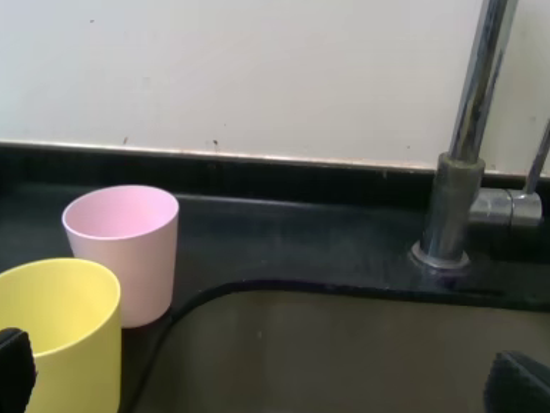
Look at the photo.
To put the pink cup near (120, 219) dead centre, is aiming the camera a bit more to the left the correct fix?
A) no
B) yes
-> B) yes
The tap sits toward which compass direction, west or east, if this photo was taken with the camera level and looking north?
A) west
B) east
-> B) east
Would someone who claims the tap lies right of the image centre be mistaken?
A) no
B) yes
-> A) no
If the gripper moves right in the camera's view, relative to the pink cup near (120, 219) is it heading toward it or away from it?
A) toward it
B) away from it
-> B) away from it
